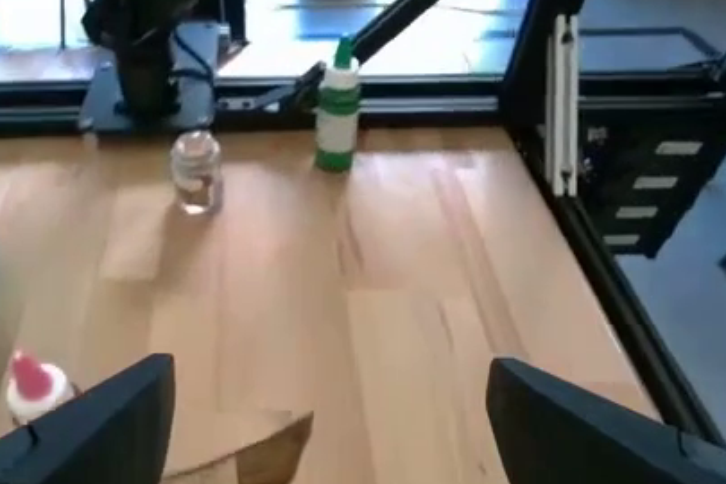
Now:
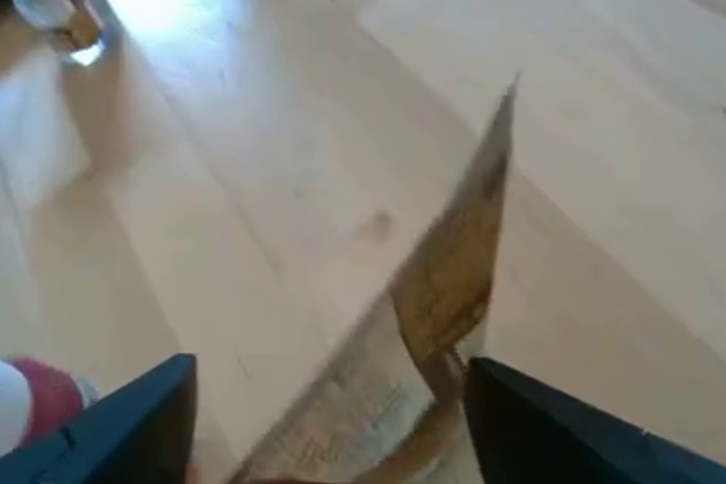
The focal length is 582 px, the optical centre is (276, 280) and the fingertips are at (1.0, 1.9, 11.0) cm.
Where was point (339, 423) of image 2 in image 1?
out of view
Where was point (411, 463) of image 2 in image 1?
out of view
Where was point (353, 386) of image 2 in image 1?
[207, 483]
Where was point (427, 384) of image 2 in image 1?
out of view
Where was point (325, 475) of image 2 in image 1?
out of view
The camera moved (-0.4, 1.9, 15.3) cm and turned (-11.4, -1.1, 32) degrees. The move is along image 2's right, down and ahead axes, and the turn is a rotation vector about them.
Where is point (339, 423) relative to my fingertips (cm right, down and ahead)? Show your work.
Match in image 1: out of view, so can't triangulate
Depth by eye ≈ 11.7 cm
Right of the camera = (x - centre x) · depth / focal length = (339 - 276) · 11.7 / 582 = 1.3 cm
Down from the camera = (y - centre y) · depth / focal length = (423 - 280) · 11.7 / 582 = 2.9 cm
From the fingertips = (right, down, depth) - fingertips = (1.3, 2.9, 11.7) - (1.0, 1.9, 11.0) = (0.3, 1.0, 0.7) cm
If I closed now, would that point be between the fingertips? maybe
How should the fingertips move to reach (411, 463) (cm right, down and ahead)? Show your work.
Match in image 1: out of view, so can't triangulate
Depth by eye ≈ 16.2 cm
Right of the camera = (x - centre x) · depth / focal length = (411 - 276) · 16.2 / 582 = 3.8 cm
Down from the camera = (y - centre y) · depth / focal length = (463 - 280) · 16.2 / 582 = 5.1 cm
From the fingertips = (right, down, depth) - fingertips = (3.8, 5.1, 16.2) - (1.0, 1.9, 11.0) = (2.8, 3.2, 5.2) cm
If I closed now, would that point be between the fingertips? no
